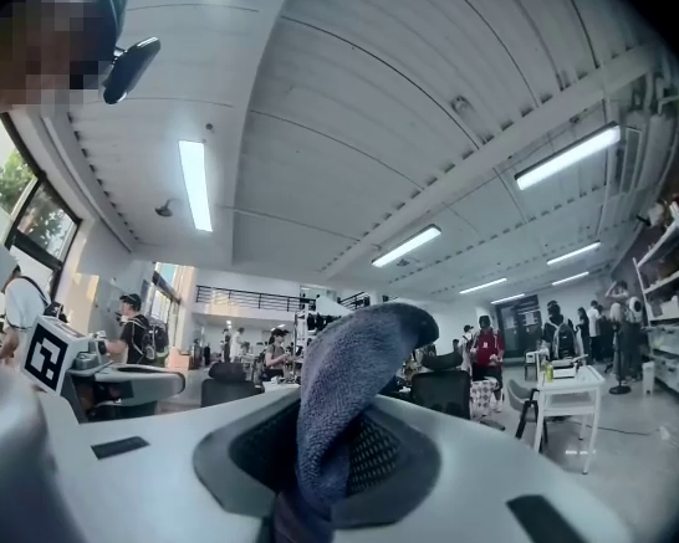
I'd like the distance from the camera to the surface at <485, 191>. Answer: 198.9 cm
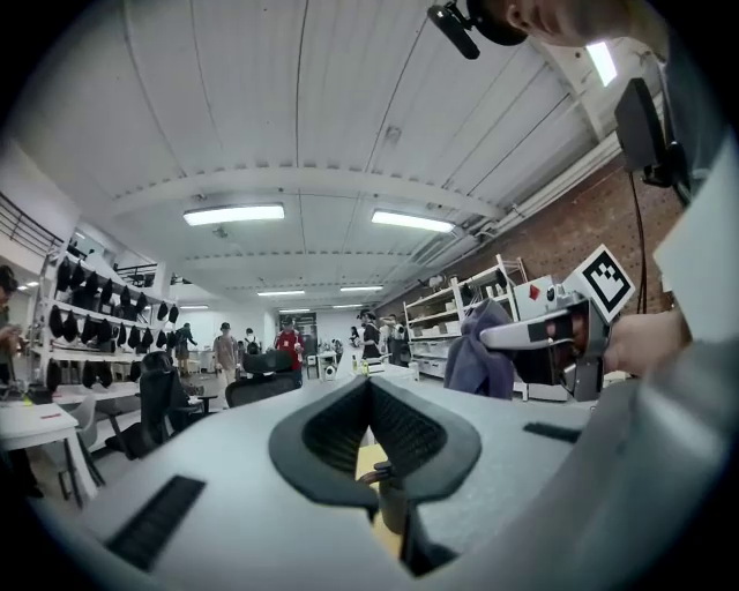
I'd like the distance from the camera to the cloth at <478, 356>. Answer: 17.0 cm
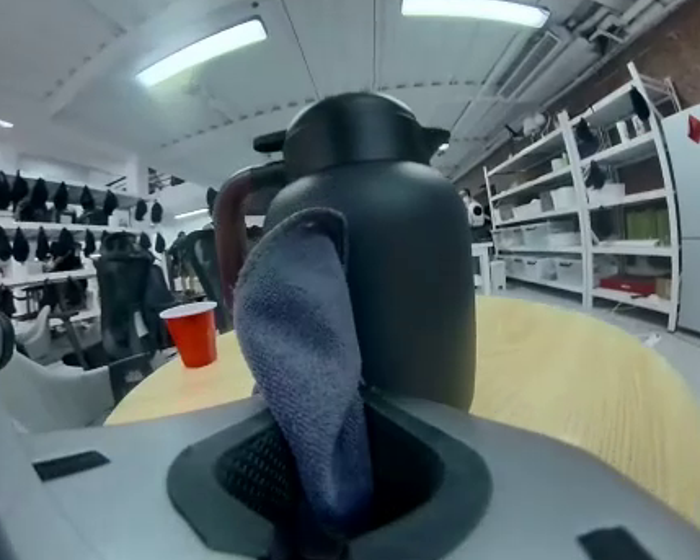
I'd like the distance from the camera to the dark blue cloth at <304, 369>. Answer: 7.0 cm
